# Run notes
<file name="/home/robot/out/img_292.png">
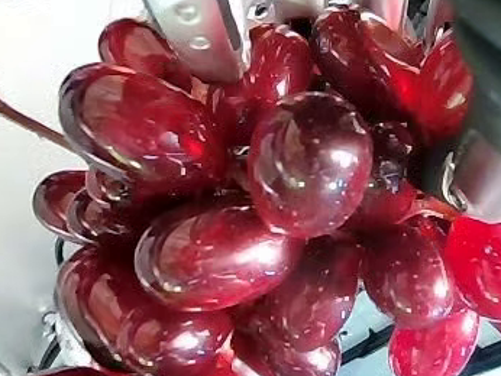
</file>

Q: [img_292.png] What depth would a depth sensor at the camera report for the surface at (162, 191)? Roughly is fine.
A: 4 in.
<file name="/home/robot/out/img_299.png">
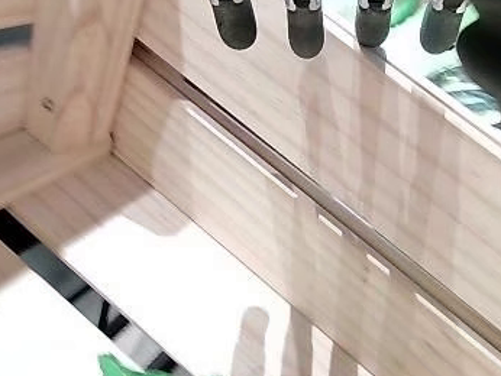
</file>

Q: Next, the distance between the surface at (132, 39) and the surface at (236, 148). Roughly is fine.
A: 3 in.
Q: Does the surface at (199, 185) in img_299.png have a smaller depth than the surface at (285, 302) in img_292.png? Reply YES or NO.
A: NO.
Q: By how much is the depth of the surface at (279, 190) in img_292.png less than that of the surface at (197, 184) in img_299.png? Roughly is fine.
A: 8 in.
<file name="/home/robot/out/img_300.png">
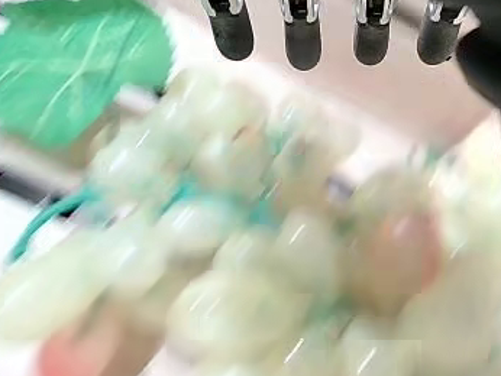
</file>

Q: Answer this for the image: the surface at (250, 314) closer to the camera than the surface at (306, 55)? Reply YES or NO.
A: YES.
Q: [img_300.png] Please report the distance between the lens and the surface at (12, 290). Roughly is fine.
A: 5 in.
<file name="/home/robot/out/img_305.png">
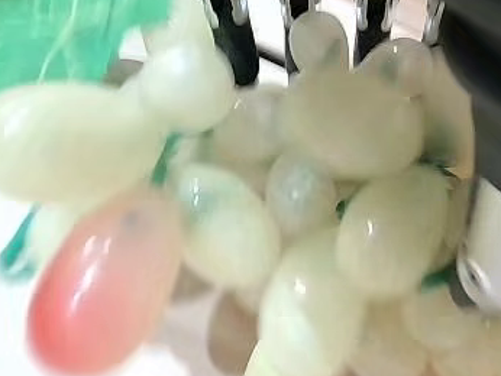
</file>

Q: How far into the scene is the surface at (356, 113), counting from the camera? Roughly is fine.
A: 4 in.
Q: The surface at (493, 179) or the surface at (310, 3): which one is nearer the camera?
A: The surface at (493, 179).
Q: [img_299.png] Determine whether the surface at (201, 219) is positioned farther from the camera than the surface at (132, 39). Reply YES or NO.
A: YES.
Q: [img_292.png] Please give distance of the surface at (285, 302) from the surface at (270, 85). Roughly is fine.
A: 2 in.
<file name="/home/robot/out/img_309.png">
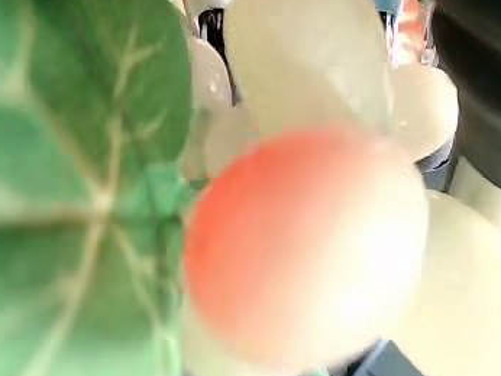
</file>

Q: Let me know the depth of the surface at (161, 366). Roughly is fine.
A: 3 in.
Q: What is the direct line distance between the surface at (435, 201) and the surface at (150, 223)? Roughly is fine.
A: 2 in.
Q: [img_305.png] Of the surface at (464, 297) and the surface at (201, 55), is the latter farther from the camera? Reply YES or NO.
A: YES.
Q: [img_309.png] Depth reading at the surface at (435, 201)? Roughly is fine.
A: 3 in.
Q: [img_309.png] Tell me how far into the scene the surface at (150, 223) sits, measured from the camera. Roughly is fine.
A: 4 in.
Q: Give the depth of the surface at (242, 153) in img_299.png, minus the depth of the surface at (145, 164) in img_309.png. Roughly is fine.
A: 6 in.
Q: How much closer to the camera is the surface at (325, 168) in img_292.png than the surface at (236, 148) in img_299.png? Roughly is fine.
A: 7 in.
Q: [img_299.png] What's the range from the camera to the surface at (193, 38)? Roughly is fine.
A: 9 in.
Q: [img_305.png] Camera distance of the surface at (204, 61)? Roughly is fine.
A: 5 in.
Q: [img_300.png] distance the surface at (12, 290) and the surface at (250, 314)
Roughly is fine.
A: 2 in.
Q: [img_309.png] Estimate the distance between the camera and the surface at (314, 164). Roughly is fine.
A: 3 in.
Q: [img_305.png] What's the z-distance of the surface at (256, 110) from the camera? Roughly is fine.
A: 5 in.
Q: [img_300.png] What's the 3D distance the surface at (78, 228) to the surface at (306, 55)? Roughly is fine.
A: 4 in.
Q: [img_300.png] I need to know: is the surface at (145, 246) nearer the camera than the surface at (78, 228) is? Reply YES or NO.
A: YES.
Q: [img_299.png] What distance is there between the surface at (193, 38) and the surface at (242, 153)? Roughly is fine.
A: 3 in.
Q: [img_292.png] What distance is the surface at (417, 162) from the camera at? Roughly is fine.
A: 4 in.
